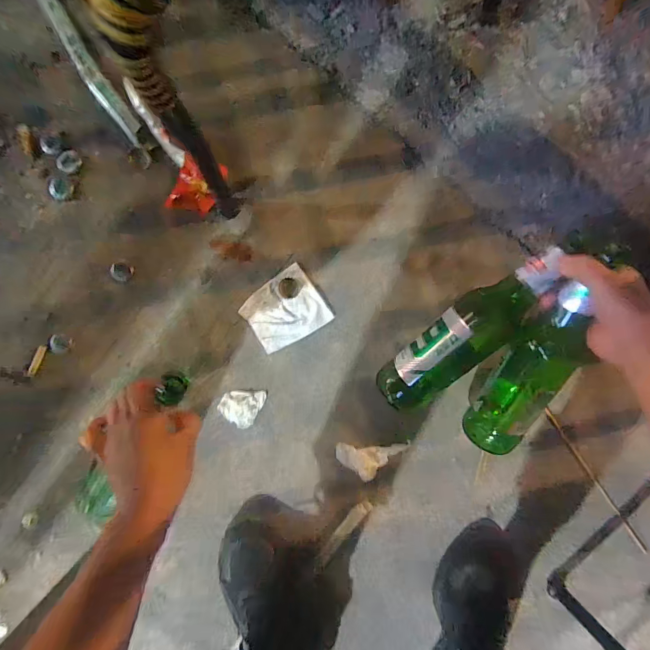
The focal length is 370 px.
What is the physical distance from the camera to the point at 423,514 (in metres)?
0.521

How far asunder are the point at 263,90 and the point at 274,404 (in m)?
0.395

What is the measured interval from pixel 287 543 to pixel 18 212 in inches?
21.76

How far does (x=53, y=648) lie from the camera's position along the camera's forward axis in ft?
0.771

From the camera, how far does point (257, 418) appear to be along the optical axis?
1.617ft

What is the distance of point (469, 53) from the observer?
45.6 centimetres

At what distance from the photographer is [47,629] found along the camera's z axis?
24.6cm

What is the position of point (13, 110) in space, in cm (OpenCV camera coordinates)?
(-38.9, -26.9, 46.2)

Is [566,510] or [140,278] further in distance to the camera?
[566,510]

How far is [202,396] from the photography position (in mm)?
487

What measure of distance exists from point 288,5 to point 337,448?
0.564 m

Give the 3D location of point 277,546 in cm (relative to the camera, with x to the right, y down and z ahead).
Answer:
(-6.3, 29.4, 49.0)

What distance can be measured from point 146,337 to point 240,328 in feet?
0.411

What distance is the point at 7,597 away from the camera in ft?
1.673

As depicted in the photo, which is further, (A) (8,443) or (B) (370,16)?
(A) (8,443)

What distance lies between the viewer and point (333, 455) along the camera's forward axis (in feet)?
1.654

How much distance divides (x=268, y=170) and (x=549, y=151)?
358 mm

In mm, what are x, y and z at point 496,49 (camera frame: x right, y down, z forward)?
(212, -339, 455)

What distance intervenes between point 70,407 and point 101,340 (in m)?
0.101

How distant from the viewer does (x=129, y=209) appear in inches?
18.48

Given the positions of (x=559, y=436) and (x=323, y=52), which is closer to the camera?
(x=323, y=52)
